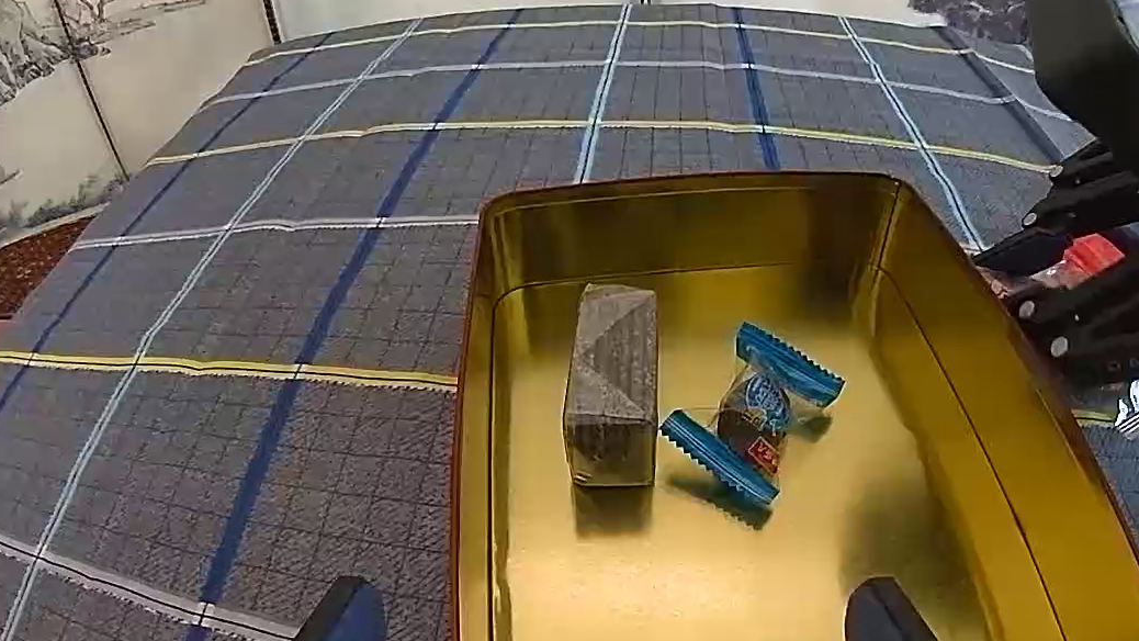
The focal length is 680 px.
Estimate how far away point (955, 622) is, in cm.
18.2
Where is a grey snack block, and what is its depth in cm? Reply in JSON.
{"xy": [611, 378], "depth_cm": 20.1}
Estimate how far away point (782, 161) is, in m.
0.354
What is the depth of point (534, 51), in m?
0.486
